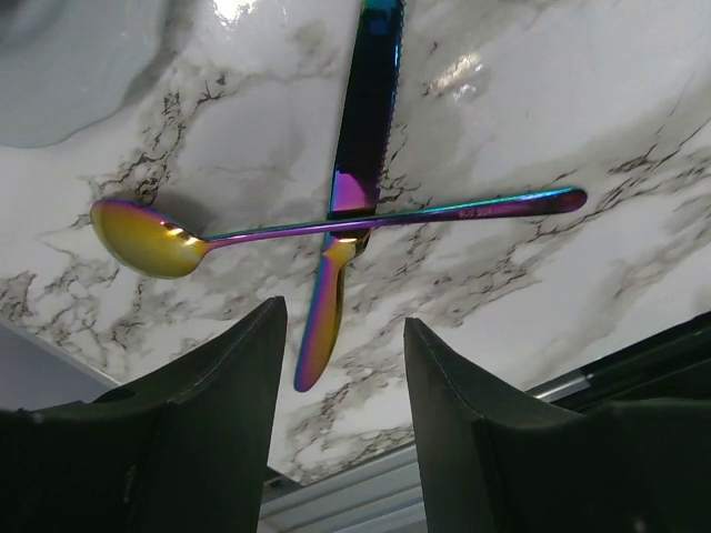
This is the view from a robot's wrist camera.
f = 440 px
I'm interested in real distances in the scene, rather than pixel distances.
1. Measure how far the point at (134,354) and the point at (448,162) are from each other.
19.7 cm
2. What is the depth value of the point at (448,162)?
17.0 cm
3. The point at (309,70) — depth?
15.0 cm
4. How far is the point at (420,389) from me, looking through this camera?
10.3 cm
5. Which one is closer up, the point at (134,354) or the point at (281,133)?
the point at (281,133)
6. Depth of the point at (301,379) from the viewer?
24.4 cm
